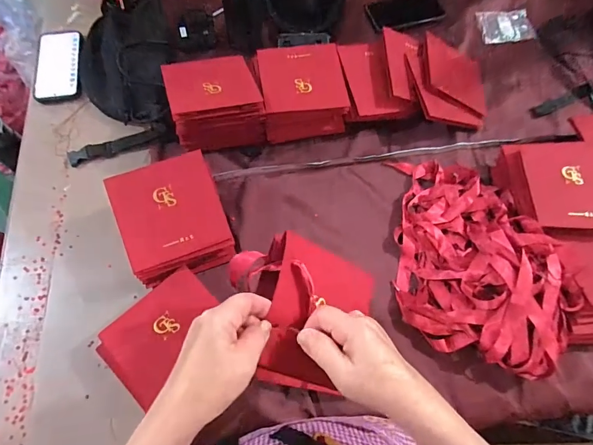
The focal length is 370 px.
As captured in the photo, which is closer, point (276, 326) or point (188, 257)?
point (276, 326)

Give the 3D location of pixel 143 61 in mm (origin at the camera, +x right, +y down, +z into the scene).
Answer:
(-283, -298, 684)

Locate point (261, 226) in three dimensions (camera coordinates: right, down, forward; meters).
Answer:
(-0.055, 0.007, 0.593)

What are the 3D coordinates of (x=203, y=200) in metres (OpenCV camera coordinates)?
(-0.136, -0.031, 0.538)

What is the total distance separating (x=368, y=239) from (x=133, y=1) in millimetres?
612

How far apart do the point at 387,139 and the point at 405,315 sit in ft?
1.05

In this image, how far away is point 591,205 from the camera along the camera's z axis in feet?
1.81

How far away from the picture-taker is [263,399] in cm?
50.2

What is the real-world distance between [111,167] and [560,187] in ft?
2.38

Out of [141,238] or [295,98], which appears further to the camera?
[295,98]

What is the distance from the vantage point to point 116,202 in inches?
20.14

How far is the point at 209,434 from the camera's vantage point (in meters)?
0.47

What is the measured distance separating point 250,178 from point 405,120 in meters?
0.30

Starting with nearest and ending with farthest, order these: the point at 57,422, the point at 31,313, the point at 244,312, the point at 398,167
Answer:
1. the point at 244,312
2. the point at 57,422
3. the point at 31,313
4. the point at 398,167

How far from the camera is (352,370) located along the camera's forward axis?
0.30 m

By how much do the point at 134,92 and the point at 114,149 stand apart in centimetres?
11.2

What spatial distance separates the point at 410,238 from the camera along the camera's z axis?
1.939ft

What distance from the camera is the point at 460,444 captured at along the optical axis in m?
0.29

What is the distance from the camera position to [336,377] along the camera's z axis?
0.31m

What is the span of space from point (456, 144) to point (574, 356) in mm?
380

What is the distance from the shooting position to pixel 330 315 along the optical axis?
1.116ft

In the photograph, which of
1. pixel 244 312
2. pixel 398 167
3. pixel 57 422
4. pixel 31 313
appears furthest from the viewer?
pixel 398 167
